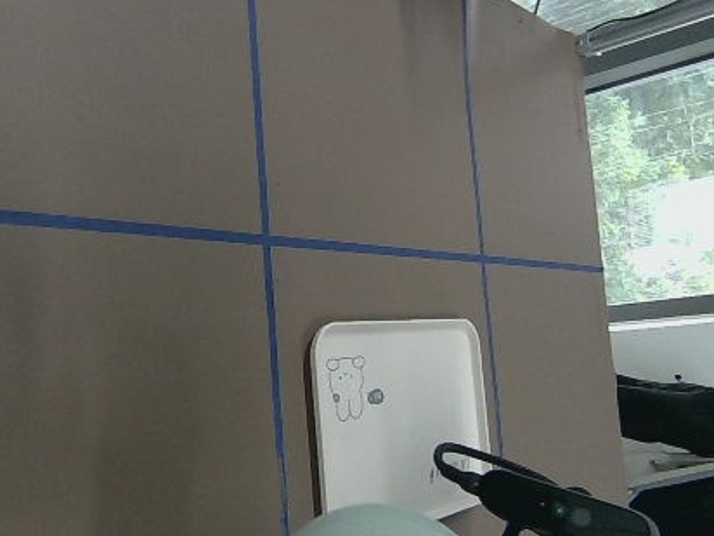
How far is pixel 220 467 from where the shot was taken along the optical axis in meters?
0.676

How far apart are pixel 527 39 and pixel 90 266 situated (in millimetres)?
881

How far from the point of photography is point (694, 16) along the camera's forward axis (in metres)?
1.337

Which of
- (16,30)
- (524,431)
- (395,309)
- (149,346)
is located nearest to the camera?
(16,30)

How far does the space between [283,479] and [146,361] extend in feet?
0.611

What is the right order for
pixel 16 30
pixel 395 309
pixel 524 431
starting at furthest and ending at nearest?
pixel 524 431 > pixel 395 309 > pixel 16 30

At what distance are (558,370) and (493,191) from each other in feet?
0.968

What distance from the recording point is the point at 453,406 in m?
0.962

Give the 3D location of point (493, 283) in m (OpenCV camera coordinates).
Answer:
(0.181, 0.021, 1.080)

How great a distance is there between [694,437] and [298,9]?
1523mm

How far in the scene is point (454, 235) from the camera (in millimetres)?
1021

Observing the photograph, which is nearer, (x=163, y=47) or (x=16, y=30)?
(x=16, y=30)

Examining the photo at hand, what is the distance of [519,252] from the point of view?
115.3 centimetres

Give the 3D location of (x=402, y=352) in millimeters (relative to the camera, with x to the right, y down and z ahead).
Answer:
(51, 95, 897)

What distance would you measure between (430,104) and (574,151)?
16.73 inches

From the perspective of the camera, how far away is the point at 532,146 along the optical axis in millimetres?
1232

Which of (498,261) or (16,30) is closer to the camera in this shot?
(16,30)

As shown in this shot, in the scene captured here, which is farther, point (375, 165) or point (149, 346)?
point (375, 165)

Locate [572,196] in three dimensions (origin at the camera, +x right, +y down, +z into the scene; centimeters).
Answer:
(34.9, -11.5, 132.4)

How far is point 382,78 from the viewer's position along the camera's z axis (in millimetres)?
941

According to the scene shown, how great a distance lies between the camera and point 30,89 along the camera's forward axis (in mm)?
583

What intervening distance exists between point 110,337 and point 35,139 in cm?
15.6

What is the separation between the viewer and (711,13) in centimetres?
132.4
